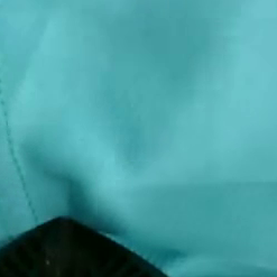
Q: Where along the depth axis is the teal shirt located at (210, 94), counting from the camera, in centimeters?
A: Around 11.7 centimeters.
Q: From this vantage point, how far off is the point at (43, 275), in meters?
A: Its depth is about 0.106 meters.
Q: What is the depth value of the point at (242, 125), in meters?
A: About 0.119 meters.
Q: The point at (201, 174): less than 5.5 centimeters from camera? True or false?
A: False
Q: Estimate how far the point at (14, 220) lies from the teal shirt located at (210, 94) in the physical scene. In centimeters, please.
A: I get 5.5 centimeters.
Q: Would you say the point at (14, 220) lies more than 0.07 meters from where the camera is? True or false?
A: True
